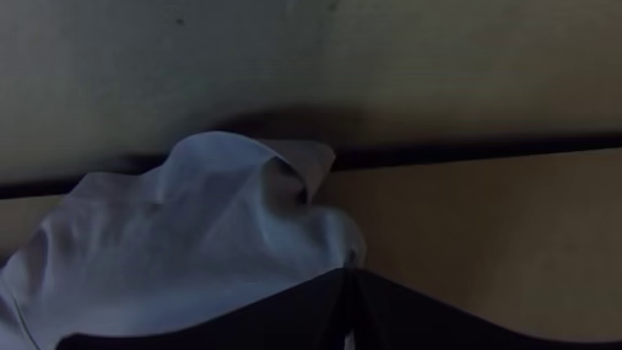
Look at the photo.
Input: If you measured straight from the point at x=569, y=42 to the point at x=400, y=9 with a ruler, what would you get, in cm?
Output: 6.9 centimeters.
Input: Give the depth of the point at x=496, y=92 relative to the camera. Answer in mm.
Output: 163 millimeters.
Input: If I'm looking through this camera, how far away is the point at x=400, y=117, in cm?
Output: 18.2 centimeters.
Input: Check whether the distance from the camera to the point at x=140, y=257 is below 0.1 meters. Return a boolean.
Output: False
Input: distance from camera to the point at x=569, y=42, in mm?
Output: 131 millimeters.
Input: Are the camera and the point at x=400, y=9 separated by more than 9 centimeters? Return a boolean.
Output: True
